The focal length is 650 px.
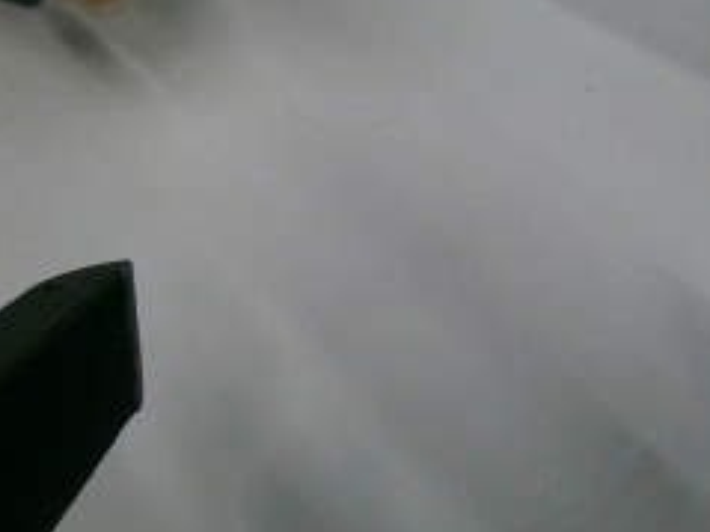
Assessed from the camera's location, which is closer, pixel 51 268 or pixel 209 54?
pixel 51 268

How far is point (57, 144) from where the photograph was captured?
0.543 ft

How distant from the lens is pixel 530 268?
134 mm

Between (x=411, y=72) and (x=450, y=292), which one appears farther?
(x=411, y=72)

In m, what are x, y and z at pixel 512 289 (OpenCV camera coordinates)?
(0.032, 0.005, 0.132)

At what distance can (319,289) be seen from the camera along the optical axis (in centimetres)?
13.6

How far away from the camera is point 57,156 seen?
16.3 cm

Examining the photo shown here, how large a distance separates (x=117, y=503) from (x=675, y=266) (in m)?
0.12

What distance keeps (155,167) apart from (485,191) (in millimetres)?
79

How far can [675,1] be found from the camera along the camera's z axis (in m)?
0.18

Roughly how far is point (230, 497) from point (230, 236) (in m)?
0.06

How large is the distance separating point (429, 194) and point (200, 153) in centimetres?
5.8

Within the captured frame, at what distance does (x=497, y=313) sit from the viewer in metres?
0.13

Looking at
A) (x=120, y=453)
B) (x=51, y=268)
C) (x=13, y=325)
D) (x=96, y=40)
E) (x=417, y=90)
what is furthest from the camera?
(x=96, y=40)

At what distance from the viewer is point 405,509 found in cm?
11.1

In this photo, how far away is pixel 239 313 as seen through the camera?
134mm

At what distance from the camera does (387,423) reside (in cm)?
11.9

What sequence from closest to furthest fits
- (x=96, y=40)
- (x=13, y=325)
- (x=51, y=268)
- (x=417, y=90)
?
(x=13, y=325) → (x=51, y=268) → (x=417, y=90) → (x=96, y=40)

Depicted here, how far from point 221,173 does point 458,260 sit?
0.06 m

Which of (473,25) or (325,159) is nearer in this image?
(325,159)

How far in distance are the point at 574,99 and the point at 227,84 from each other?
0.09m

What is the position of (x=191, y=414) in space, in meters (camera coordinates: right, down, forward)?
(-0.030, 0.028, 0.123)

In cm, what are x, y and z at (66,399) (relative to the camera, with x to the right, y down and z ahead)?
(-3.0, 1.4, 6.9)
